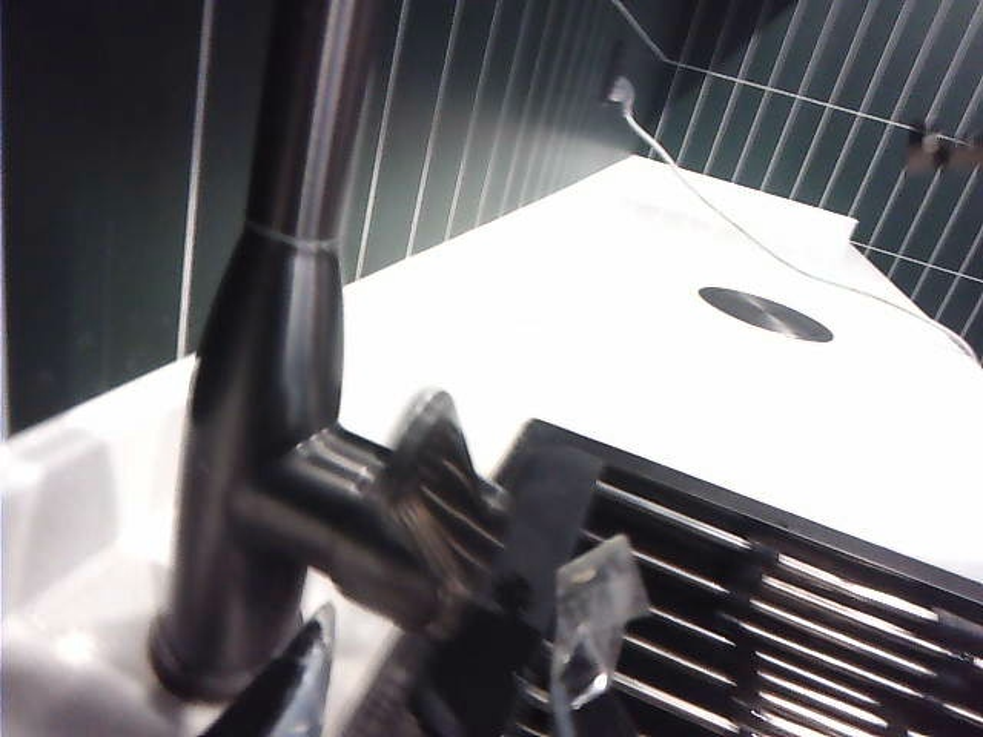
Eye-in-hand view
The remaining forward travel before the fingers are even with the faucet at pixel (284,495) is 78 mm.
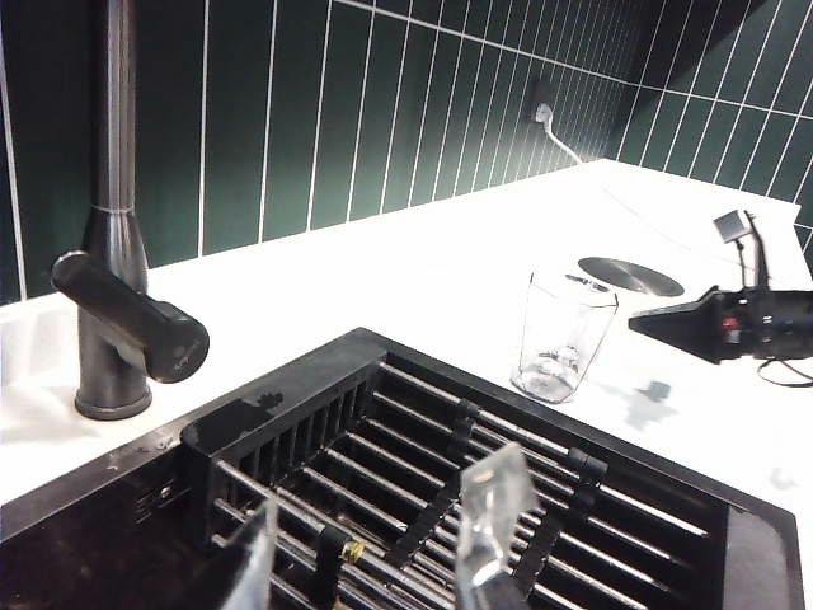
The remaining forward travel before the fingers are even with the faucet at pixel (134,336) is 203 mm.
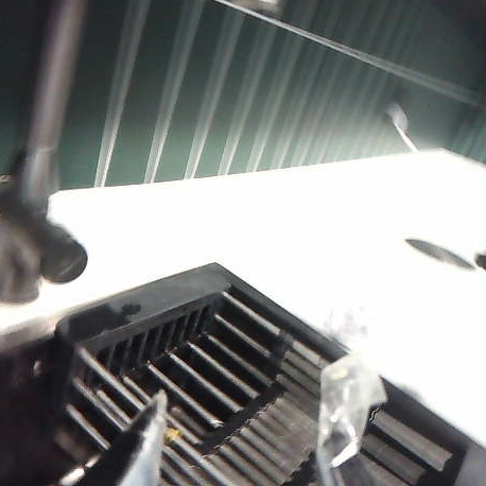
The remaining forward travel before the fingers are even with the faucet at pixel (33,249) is 239 mm.
